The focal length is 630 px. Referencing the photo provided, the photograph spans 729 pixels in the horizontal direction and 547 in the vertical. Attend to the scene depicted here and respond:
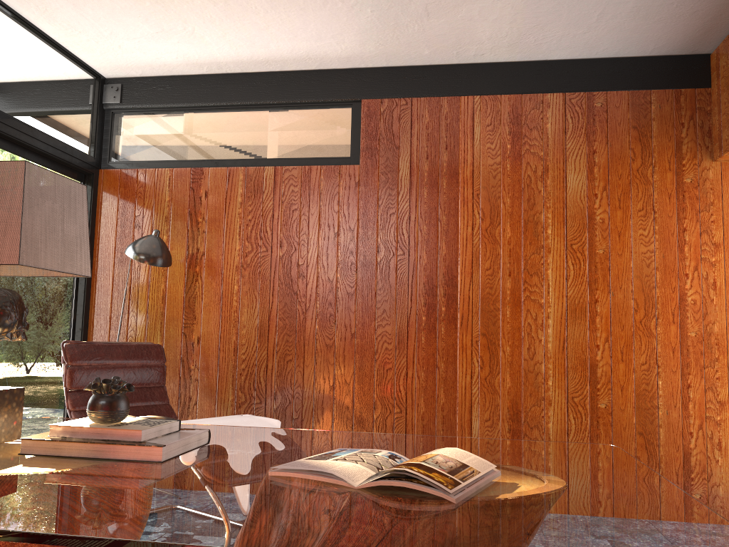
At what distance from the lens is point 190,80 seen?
401 centimetres

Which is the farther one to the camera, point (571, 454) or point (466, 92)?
point (466, 92)

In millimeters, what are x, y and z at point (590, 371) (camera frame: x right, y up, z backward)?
(1242, -538, -3470)

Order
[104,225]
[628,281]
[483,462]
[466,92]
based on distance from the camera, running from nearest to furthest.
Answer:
[483,462], [628,281], [466,92], [104,225]

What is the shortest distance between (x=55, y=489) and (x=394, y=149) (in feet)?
9.59

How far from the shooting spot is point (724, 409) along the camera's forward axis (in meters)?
3.35

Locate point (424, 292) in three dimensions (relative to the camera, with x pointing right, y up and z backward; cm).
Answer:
(35, -11, -365)

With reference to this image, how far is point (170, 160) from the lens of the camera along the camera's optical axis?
4.00 m

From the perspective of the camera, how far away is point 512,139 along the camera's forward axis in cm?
367

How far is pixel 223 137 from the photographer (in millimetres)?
3978

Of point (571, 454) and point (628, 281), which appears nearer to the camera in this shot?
point (571, 454)

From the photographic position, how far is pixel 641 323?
11.3 ft

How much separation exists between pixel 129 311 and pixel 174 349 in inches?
14.9

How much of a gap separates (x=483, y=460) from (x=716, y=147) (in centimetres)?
284

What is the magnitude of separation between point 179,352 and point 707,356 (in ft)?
9.84

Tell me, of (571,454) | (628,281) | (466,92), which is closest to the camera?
(571,454)

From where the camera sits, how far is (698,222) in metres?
3.47

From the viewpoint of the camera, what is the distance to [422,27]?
11.0ft

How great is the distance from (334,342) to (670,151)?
7.18 ft

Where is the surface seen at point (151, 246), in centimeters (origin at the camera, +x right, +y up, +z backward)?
(-117, 15, -348)

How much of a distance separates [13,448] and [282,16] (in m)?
2.48

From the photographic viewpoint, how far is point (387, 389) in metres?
3.63

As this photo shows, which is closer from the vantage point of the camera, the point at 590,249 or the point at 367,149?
the point at 590,249
